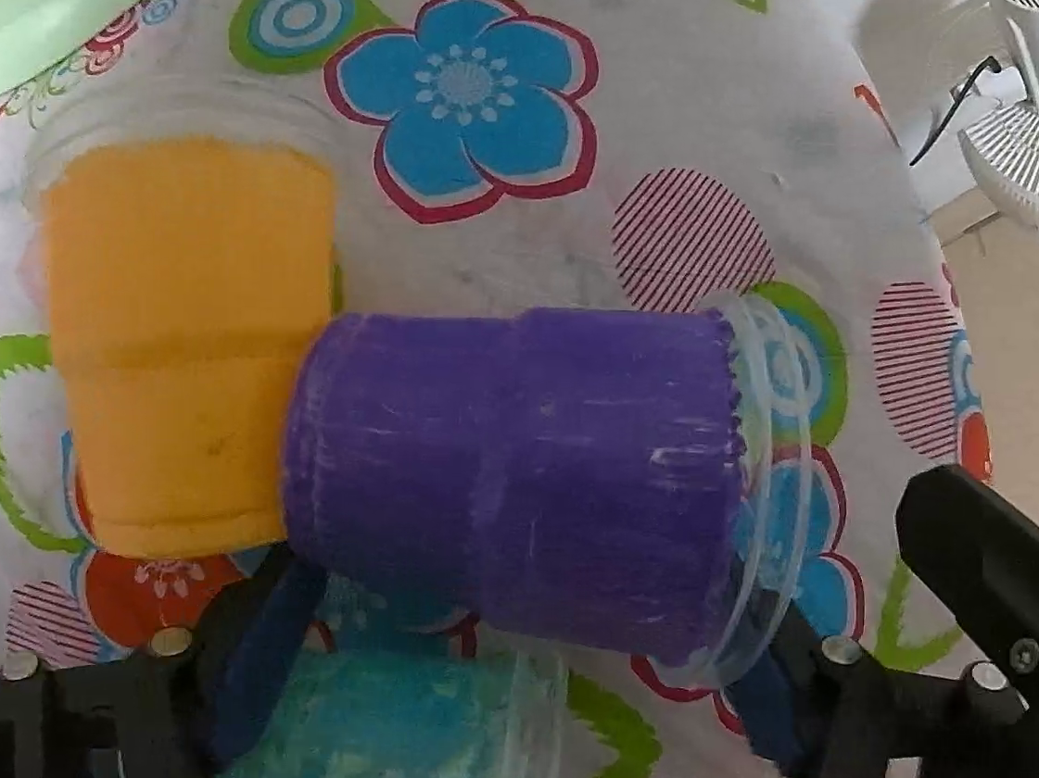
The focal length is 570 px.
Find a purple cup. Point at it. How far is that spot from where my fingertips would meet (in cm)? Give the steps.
Where the fingertips would meet: pixel (499, 524), depth ~ 13.1 cm
Purple cup: pixel (544, 469), depth ~ 7.7 cm
Ahead = object depth - fingertip depth = 7.7 - 13.1 = -5.4 cm
Right of the fingertips ~ 0.6 cm
Down from the fingertips ~ -2.2 cm
Total distance = sqrt(ahead**2 + right**2 + down**2) = sqrt((-5.4)**2 + 0.6**2 + (-2.2)**2) = 5.9 cm
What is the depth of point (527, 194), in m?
0.153
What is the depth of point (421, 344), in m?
0.091
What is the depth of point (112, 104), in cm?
14.6
